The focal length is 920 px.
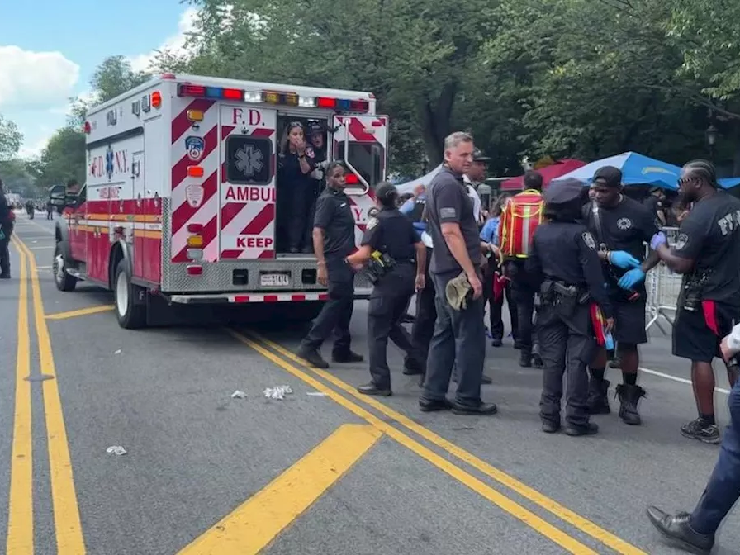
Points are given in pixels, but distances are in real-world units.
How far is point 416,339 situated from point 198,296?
250 cm

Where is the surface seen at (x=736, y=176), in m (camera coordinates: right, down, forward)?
(11.03, -3.05, 27.96)

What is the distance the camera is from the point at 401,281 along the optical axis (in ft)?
24.8

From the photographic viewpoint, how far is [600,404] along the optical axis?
7.01 m

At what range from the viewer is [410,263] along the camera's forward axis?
25.1 ft

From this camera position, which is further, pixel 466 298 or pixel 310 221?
pixel 310 221

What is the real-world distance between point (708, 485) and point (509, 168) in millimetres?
29291

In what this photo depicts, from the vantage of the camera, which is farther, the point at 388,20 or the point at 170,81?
the point at 388,20

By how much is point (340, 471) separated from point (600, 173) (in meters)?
2.94

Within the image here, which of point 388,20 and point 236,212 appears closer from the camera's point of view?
point 236,212

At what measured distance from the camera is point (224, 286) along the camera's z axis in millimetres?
9655

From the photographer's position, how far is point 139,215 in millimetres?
10202

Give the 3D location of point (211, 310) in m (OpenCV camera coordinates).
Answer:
(-1.93, 0.40, 11.15)

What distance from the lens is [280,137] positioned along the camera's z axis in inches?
403

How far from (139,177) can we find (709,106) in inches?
580

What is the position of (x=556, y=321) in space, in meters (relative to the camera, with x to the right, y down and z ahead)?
(1.27, 0.30, 6.30)

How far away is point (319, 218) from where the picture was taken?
837cm

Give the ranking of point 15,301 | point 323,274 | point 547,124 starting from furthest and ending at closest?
point 547,124 → point 15,301 → point 323,274

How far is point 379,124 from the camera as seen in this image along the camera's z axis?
34.4 ft

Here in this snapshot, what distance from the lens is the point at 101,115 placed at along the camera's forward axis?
1186cm

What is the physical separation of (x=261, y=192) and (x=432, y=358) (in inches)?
145

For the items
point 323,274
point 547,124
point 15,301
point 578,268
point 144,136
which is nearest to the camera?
point 578,268

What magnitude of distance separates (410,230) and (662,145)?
21.1 m
